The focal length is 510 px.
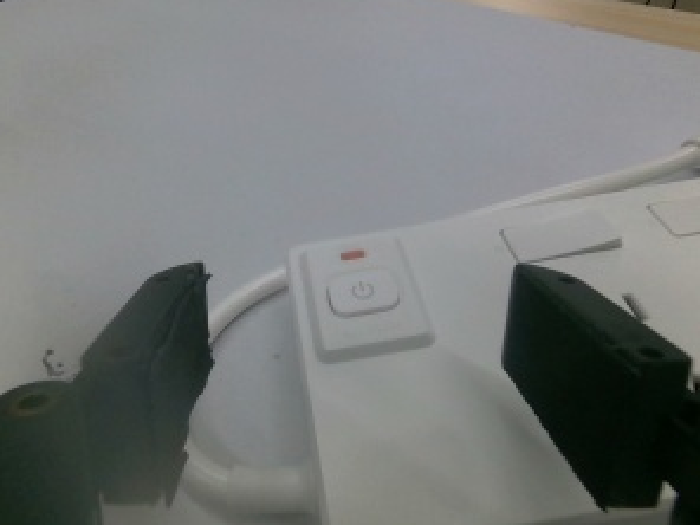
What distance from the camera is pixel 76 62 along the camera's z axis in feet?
0.993

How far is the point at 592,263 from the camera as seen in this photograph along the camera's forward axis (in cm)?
14.0

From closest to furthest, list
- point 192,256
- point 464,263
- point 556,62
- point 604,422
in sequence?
point 604,422
point 464,263
point 192,256
point 556,62

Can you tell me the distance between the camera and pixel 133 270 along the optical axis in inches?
7.08

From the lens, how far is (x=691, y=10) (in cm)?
116.3

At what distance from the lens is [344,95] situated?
0.838 ft

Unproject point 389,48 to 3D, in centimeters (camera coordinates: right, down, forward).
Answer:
(2.1, -11.9, 28.8)

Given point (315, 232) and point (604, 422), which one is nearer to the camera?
point (604, 422)

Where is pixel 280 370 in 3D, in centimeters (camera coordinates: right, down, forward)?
(-2.1, 3.1, 14.8)

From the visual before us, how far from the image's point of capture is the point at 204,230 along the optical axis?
193 mm

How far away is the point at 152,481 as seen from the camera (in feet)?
0.229

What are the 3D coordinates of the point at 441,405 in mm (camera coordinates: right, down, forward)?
(20, 31, 113)

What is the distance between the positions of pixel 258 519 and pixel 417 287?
0.069 m

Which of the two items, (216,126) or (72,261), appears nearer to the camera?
(72,261)

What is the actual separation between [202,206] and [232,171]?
2.4 cm

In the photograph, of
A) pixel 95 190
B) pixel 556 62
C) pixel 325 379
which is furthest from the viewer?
pixel 556 62

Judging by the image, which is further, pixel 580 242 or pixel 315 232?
pixel 315 232

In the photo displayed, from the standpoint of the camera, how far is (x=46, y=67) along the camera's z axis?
302 mm

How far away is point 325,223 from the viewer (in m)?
0.192

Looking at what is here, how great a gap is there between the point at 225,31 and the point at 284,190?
0.553 feet

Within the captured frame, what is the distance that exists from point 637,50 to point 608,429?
0.845 ft

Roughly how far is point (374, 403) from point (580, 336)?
50 millimetres
